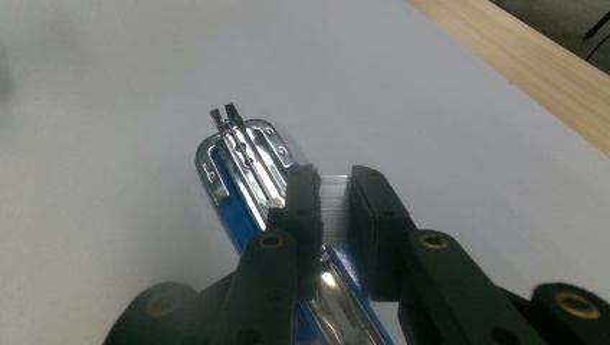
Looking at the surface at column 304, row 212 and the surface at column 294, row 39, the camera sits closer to the surface at column 304, row 212.
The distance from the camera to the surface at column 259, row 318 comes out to 0.050 m.
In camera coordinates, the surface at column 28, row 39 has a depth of 0.285 m.
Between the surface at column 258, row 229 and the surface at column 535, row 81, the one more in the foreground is the surface at column 258, row 229.
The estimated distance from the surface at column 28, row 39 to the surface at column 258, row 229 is 0.300 m.
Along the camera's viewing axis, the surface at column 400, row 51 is 0.260 m out.
